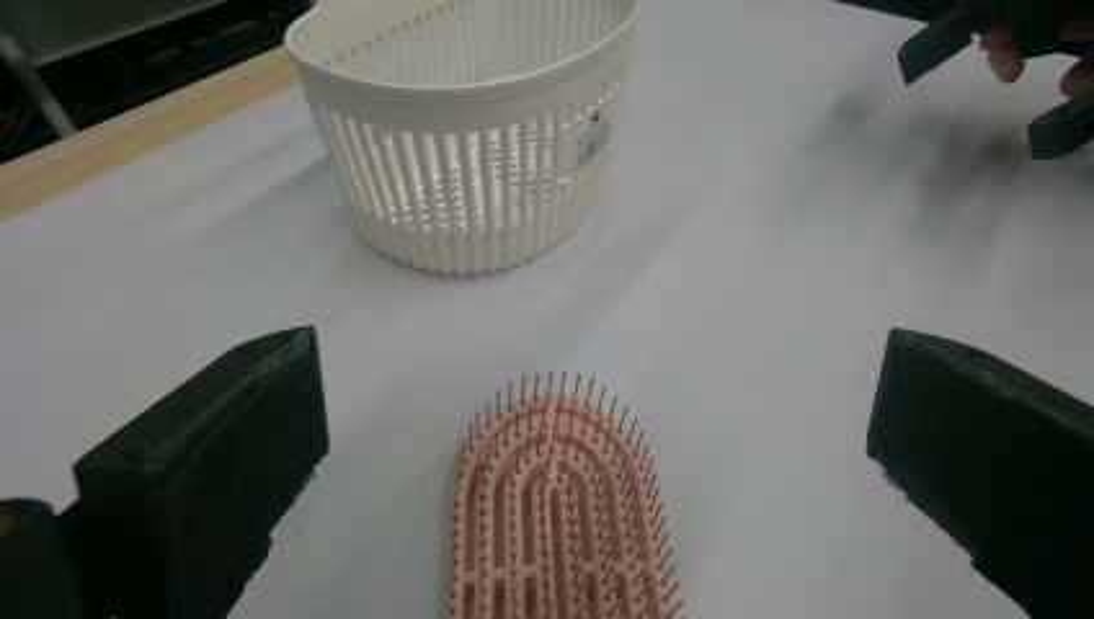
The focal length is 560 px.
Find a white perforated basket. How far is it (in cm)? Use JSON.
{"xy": [465, 88], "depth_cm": 19.2}
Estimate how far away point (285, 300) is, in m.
0.26
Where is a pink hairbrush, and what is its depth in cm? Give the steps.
Position in the image: (561, 550)
Endpoints: (452, 496), (659, 496)
Apparent span = 659 − 452 = 207 px
Physical span ≈ 7.4 cm
Distance from the camera = focal length × physical span / apparent span = 560 × 7.4 / 207 = 20.0 cm
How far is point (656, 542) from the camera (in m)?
0.19
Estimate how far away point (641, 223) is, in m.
0.31
